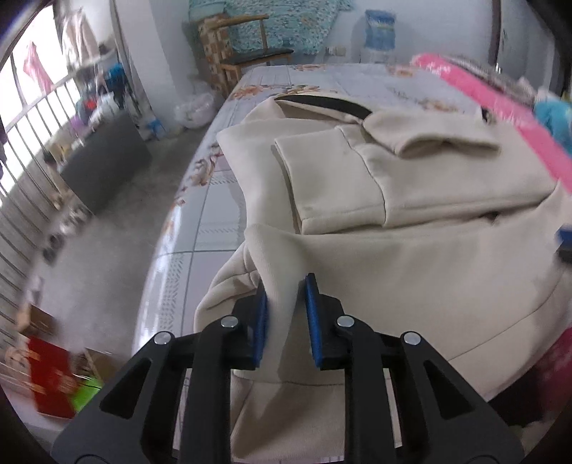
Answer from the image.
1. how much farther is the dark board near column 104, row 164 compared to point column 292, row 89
52.2 cm
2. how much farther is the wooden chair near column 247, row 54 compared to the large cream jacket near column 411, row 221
96.7 cm
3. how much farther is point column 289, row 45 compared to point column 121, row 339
77.2 cm
